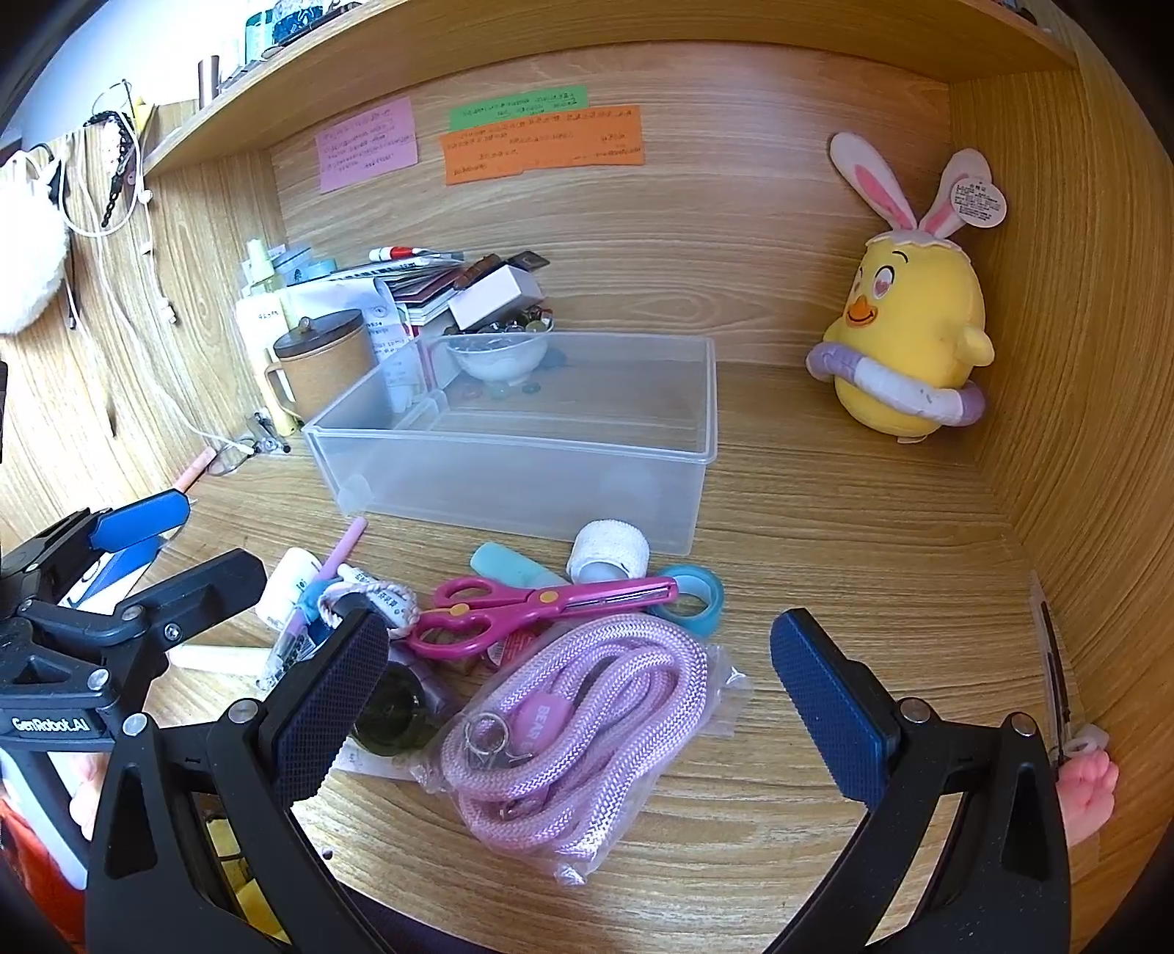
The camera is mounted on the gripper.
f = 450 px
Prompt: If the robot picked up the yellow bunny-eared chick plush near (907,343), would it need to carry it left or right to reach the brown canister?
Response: left

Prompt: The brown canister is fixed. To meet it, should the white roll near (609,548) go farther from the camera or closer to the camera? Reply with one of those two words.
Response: farther

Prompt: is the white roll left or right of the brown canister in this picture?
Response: right

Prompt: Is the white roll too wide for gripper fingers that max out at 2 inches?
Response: no

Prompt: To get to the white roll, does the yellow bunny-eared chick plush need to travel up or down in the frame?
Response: down

